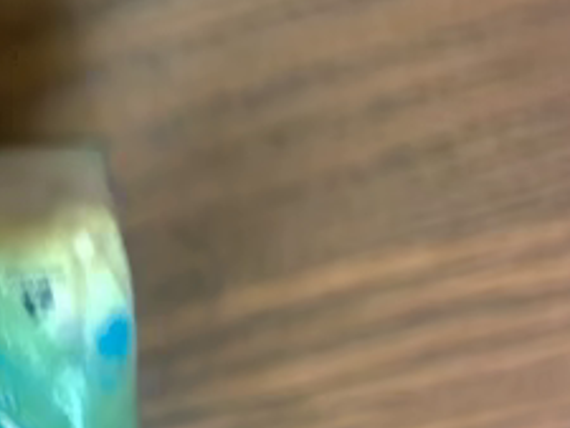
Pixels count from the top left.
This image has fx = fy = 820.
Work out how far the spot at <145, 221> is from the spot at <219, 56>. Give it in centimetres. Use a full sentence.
The vector from the spot at <145, 221> to the spot at <219, 56> has a length of 2.6 cm.
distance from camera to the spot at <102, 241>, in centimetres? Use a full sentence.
By my estimate, the spot at <102, 241> is 8.3 cm from the camera.
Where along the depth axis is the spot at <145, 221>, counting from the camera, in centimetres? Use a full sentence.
The distance between the lens and the spot at <145, 221> is 12.1 cm.
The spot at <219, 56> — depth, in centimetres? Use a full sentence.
The estimated depth of the spot at <219, 56> from the camera is 11.5 cm.
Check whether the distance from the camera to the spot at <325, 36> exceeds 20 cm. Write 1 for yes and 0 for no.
0
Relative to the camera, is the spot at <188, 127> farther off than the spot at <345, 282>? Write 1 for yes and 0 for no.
0
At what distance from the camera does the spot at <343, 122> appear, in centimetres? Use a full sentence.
The distance between the lens and the spot at <343, 122> is 12.8 cm.
